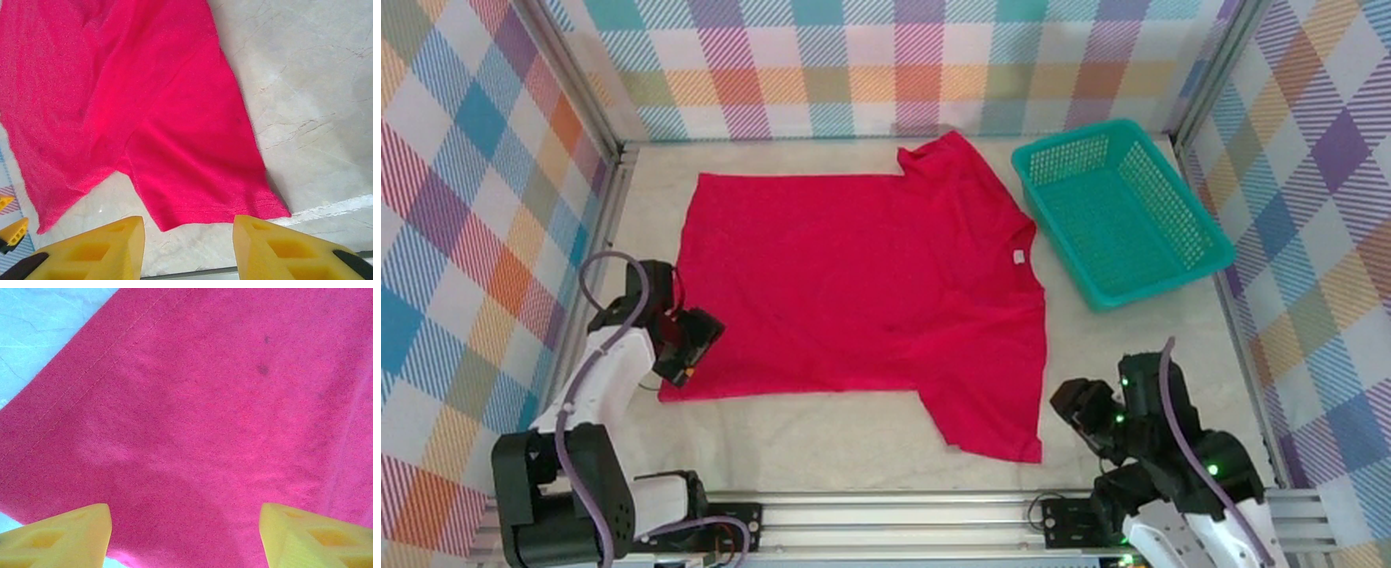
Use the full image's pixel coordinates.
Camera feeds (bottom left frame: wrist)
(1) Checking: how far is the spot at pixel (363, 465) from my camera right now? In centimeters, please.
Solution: 19.7
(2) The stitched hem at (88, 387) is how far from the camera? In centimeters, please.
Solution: 11.5
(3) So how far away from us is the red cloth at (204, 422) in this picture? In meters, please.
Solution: 0.140
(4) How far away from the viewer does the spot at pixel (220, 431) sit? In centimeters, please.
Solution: 14.5
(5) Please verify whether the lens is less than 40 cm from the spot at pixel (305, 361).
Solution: Yep.
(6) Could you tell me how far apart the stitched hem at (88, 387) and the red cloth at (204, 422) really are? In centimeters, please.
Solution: 6.8
